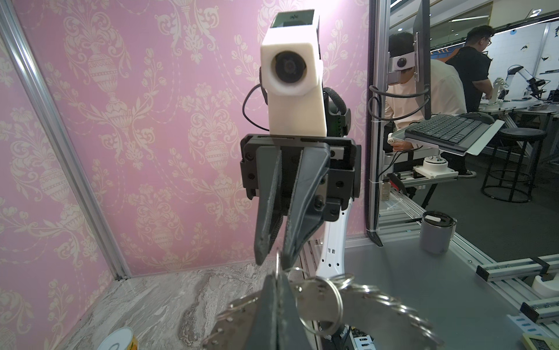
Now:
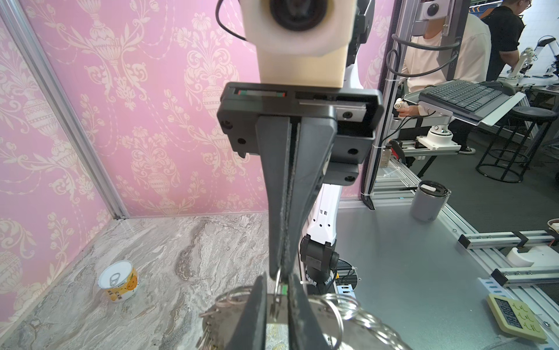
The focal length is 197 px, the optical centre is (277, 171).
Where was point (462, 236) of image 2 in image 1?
[479, 268]
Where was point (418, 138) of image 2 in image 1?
[415, 168]
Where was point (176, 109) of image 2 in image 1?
[180, 164]
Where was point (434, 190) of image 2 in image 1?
[439, 220]
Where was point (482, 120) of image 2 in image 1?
[467, 150]
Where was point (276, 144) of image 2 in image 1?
moved
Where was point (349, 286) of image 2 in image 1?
[368, 337]
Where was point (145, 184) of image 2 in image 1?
[149, 240]
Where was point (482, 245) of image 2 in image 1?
[503, 276]
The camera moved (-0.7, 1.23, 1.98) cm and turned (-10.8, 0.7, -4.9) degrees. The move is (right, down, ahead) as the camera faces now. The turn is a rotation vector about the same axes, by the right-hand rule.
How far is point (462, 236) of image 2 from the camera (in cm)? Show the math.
Match in image 1: (479, 268)
Lens distortion: small, but non-square pixels can throw off triangulation
Depth ≈ 60.4 cm
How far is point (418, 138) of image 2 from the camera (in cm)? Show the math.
Match in image 1: (415, 168)
Lens distortion: small
Corrected for the turn = (415, 168) rotated by (10.8, -0.7, 4.9) degrees = (415, 142)
Disparity in y = 142 - 138 = 4 px, too small to triangulate
Depth ≈ 113.6 cm
